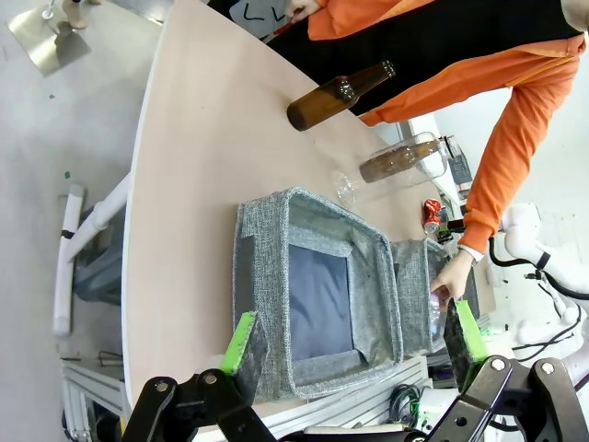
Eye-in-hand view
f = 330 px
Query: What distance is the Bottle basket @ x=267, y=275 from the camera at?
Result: That's 13.2 in.
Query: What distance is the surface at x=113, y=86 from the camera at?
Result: That's 45.7 in.
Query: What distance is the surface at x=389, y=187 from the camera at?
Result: That's 21.9 in.
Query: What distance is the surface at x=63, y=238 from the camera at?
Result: That's 34.1 in.
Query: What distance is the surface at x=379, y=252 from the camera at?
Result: That's 21.6 in.
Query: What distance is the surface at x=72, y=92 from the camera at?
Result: That's 39.6 in.
